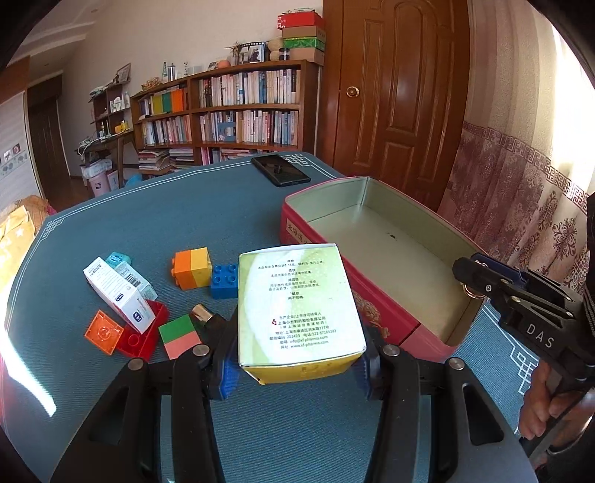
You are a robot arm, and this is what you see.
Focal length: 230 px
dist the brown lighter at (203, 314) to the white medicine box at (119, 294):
8.2 centimetres
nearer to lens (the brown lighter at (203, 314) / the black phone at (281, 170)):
The brown lighter
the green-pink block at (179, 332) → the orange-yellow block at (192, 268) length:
7.6 centimetres
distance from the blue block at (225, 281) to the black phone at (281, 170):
32.0 centimetres
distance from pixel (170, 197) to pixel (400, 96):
124.0 centimetres
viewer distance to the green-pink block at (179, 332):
16.5 centimetres
